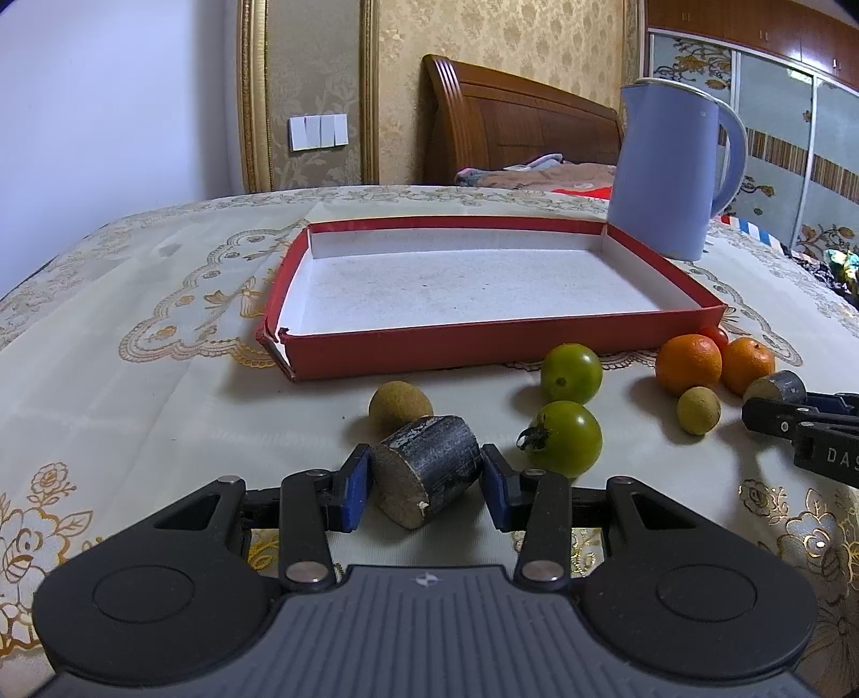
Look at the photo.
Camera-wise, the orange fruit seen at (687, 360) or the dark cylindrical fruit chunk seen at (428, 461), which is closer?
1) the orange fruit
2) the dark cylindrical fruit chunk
2) the dark cylindrical fruit chunk
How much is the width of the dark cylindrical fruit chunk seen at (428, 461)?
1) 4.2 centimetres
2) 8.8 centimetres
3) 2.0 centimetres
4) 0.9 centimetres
1) 4.2 centimetres
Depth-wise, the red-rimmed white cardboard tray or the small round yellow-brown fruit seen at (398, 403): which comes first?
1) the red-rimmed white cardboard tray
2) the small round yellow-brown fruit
2) the small round yellow-brown fruit
